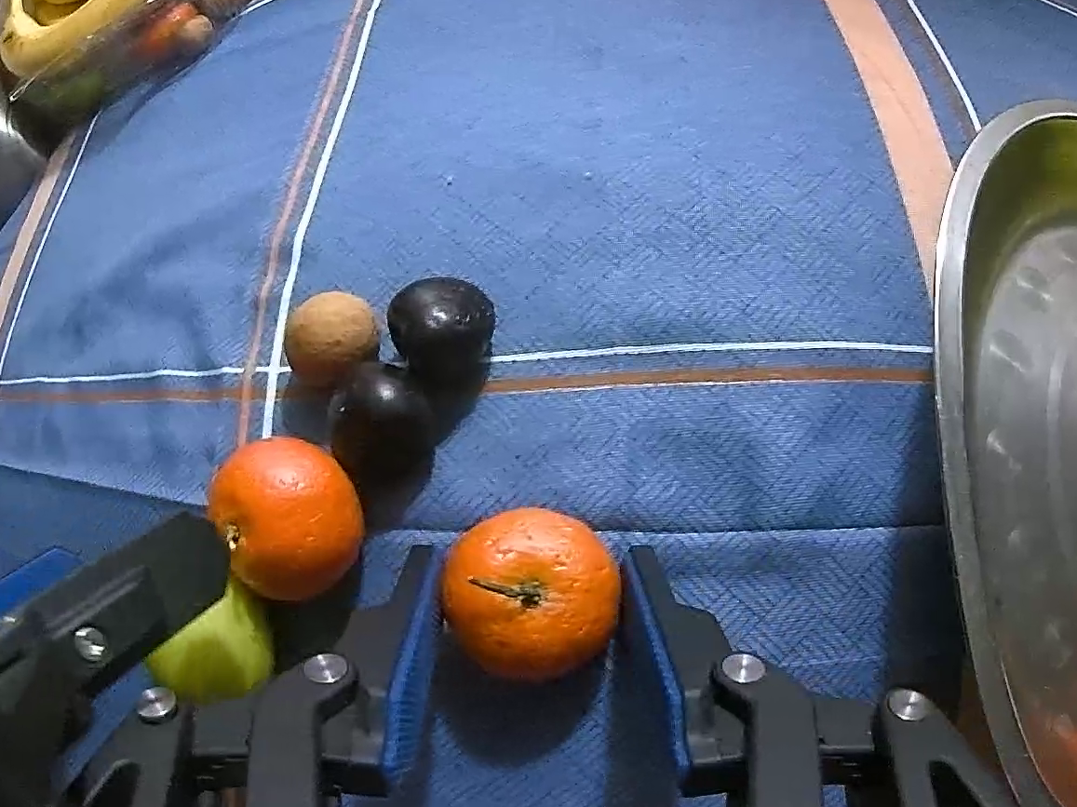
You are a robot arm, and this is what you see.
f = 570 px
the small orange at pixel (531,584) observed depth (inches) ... 4
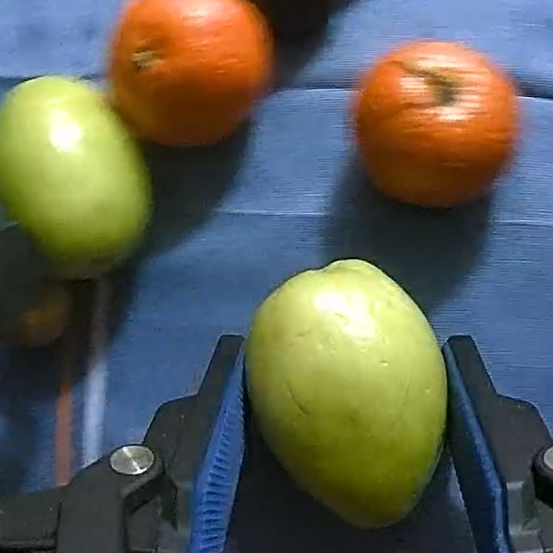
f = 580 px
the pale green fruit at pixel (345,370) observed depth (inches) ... 4
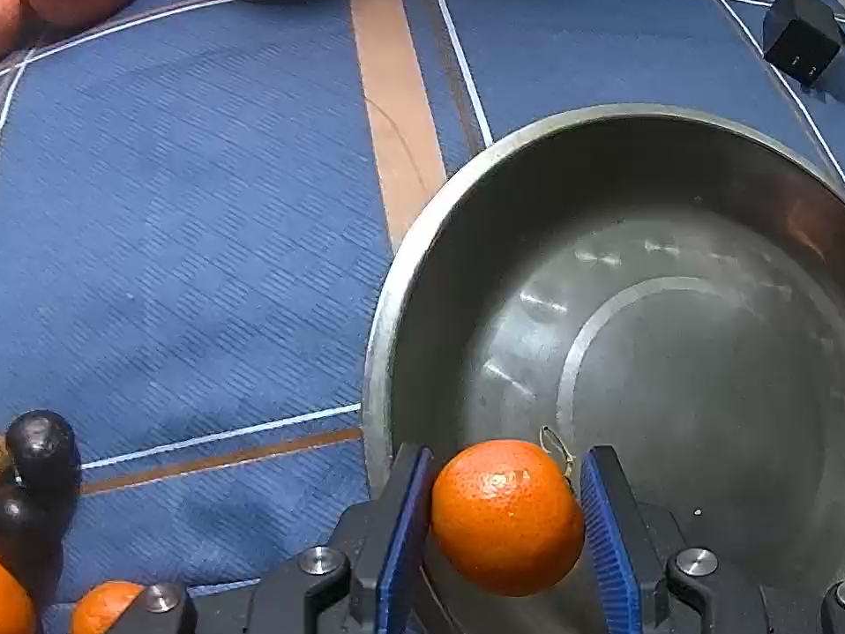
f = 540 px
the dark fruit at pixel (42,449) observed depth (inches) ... 5
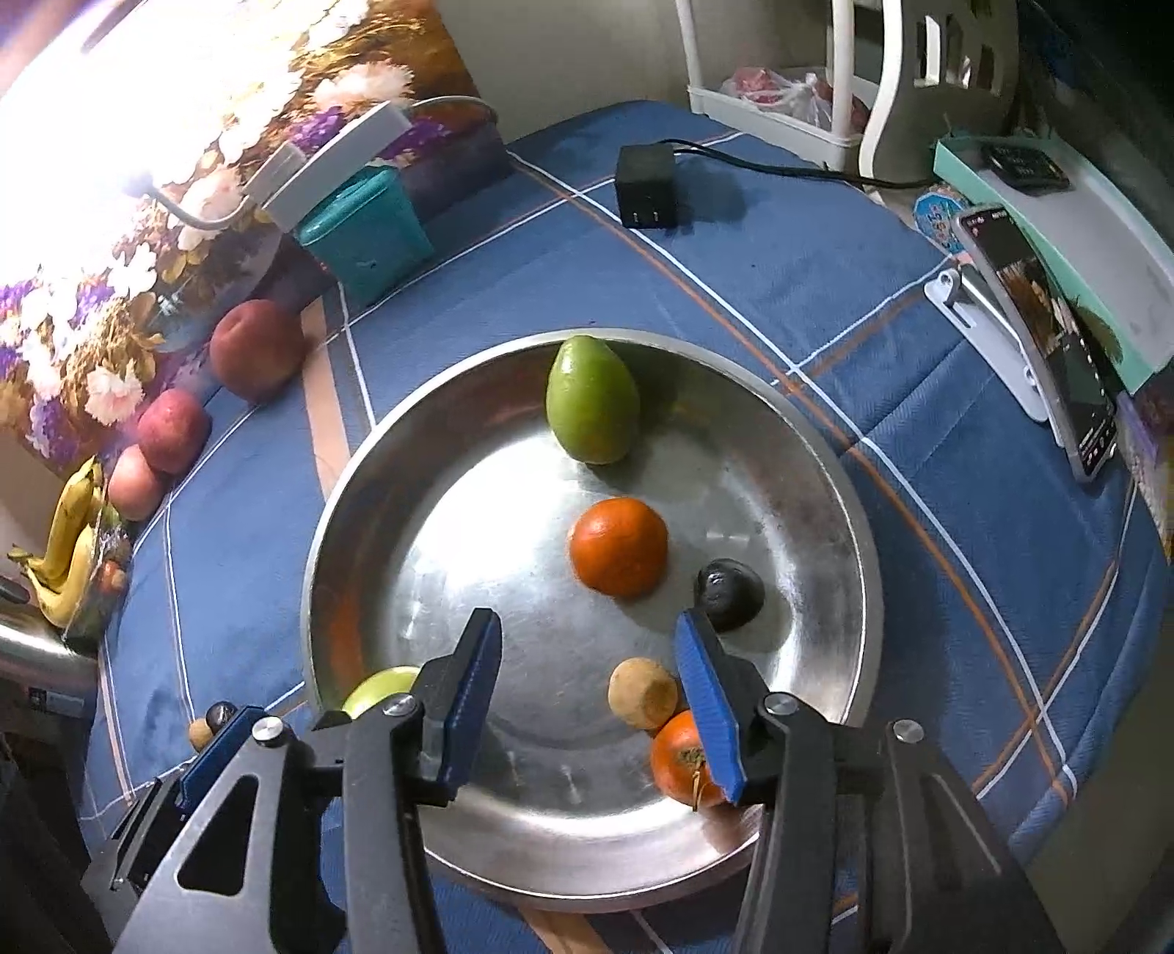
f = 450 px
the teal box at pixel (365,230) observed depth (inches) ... 9
